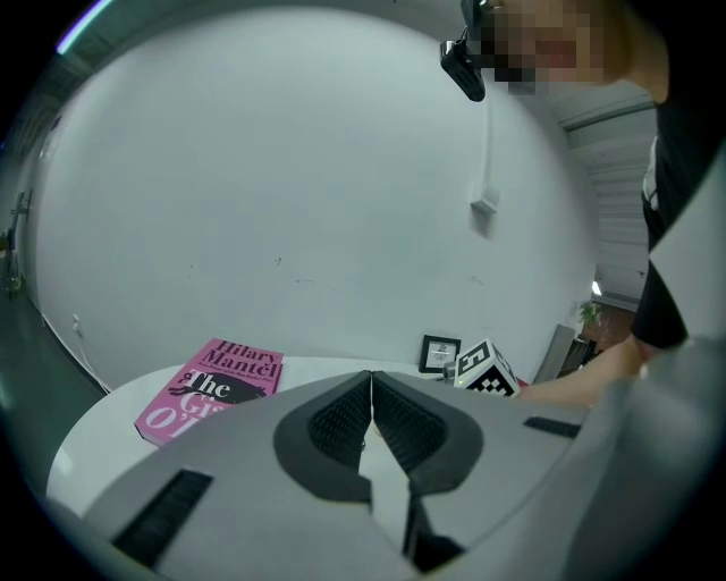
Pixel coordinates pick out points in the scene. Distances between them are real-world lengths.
Question: The spot at column 423, row 188 and the spot at column 266, row 211: distance?
Answer: about 41.3 cm

Question: Could you estimate how far the spot at column 266, row 211 is from the camera?
Answer: about 35.5 cm

Question: Camera distance of the spot at column 389, row 180?
Answer: about 39.8 cm

